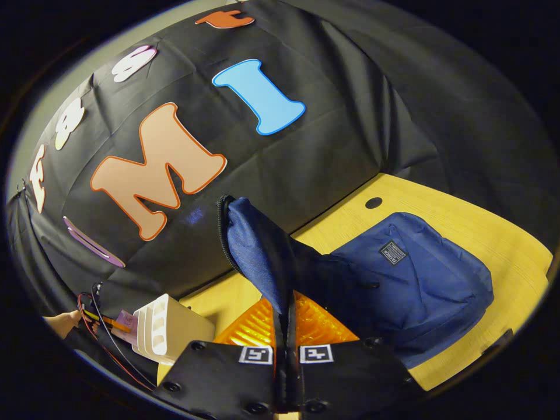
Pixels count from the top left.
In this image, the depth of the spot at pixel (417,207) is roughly 27.2 cm.
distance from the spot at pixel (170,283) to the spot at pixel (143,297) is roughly 16.1 cm
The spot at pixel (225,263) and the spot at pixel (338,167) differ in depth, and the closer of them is the spot at pixel (338,167).
